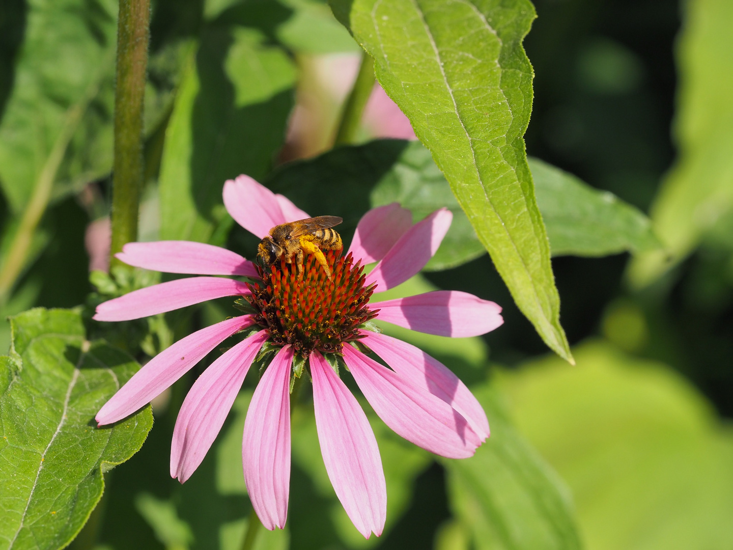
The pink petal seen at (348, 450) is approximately 0.9 centimetres in width.
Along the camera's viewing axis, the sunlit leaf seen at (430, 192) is 19.8 centimetres out.
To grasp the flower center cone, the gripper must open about 2.0 centimetres.
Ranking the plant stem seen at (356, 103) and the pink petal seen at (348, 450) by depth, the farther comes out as the plant stem.
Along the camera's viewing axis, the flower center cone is 18.4 centimetres out.
